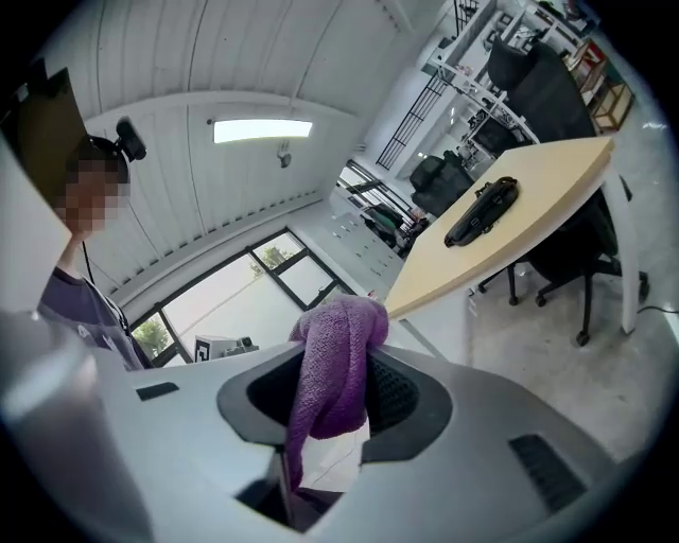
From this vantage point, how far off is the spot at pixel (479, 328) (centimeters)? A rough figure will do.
~88 centimeters
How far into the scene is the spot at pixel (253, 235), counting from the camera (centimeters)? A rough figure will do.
~244 centimeters
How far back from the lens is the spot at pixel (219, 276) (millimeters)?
~2106 millimeters
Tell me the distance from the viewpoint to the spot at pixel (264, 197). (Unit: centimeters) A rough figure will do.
~234 centimeters
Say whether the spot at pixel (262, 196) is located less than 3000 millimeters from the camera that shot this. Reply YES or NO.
YES
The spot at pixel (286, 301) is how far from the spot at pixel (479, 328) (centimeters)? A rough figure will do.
~234 centimeters
